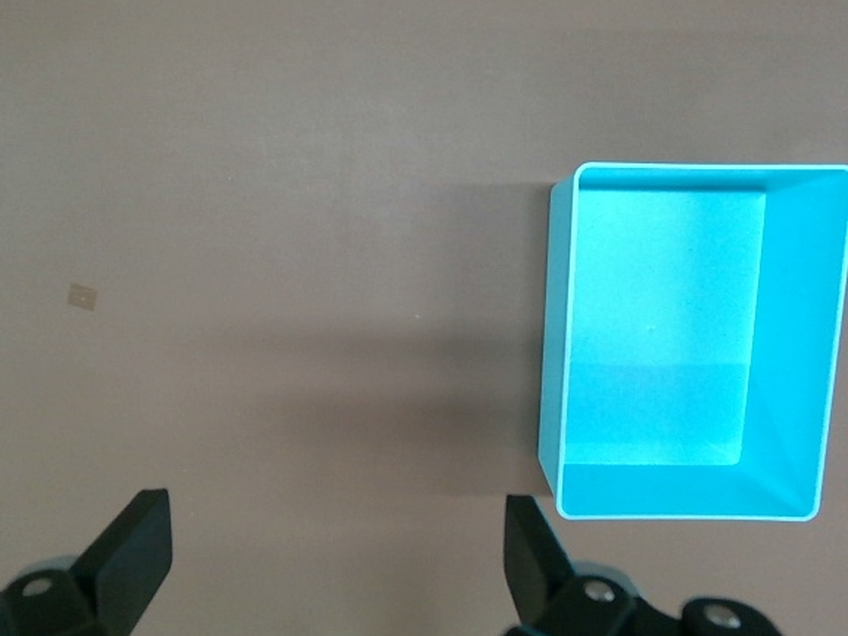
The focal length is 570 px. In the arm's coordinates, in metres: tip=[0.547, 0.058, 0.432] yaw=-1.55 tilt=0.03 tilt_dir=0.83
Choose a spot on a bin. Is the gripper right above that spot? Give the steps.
Bin: pixel (552, 329)
Spot straight below the gripper: (374, 317)
Error right in the image ≈ 0.178 m
Error up in the image ≈ -0.010 m
Image right, in the arm's axes = (cos(yaw), sin(yaw)) = (cos(-1.55), sin(-1.55)) = (0.021, -1.000)
Image up, in the arm's axes = (-sin(yaw), cos(yaw)) = (1.000, 0.021)
Move = error right × image right + error up × image up = 0.178 × (0.021, -1.000) + (-0.010) × (1.000, 0.021) = (-0.006, -0.178) m
Goal = tip + move = (0.547, 0.058) + (-0.006, -0.178) = (0.541, -0.120) m
Length of the move = √((-0.006)² + (-0.178)²) = 0.178 m
Lined up (within 0.02 m)? 0.178 ≥ 0.02, so no
